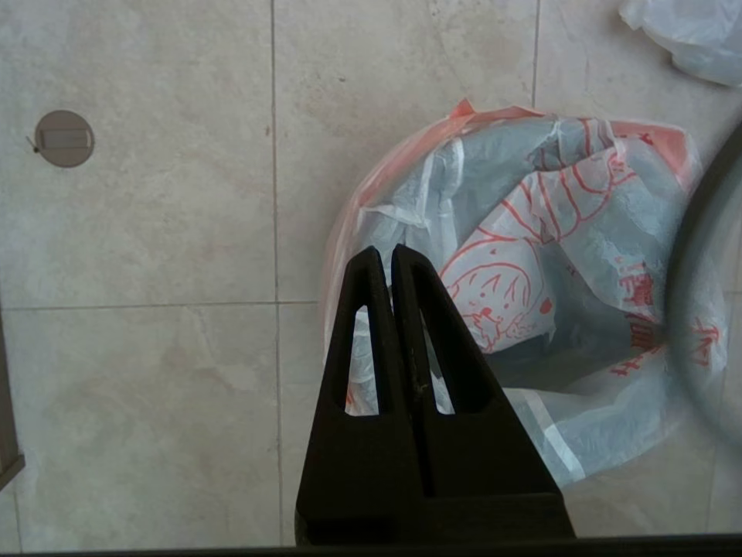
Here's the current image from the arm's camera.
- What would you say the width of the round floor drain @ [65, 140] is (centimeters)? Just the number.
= 5.9
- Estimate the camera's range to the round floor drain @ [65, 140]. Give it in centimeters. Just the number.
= 54.3
